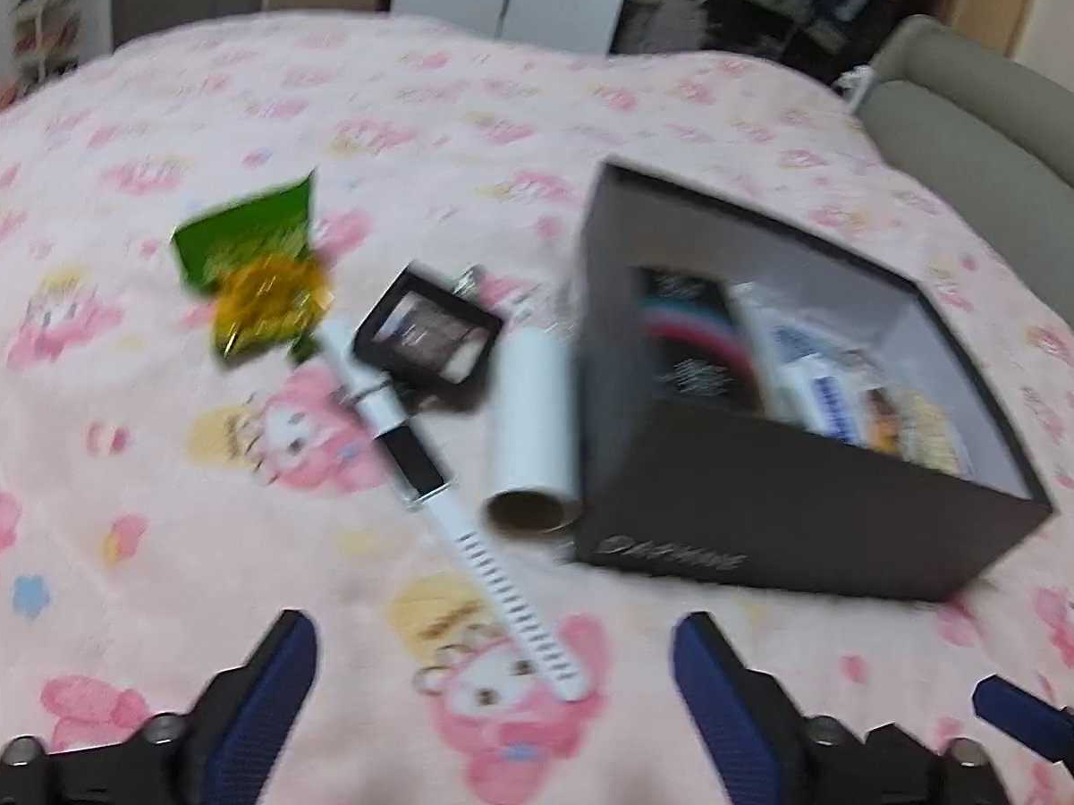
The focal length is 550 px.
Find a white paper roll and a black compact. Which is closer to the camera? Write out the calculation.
White paper roll: at (551, 476), depth ≈ 23.3 cm
Black compact: at (427, 334), depth ≈ 29.1 cm
Compare the depths: 23.3 < 29.1
Closer to the camera: white paper roll
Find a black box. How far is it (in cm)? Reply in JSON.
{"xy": [700, 488], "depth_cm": 20.6}
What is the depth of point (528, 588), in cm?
23.4
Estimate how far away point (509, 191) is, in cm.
45.3
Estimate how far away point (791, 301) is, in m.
0.376
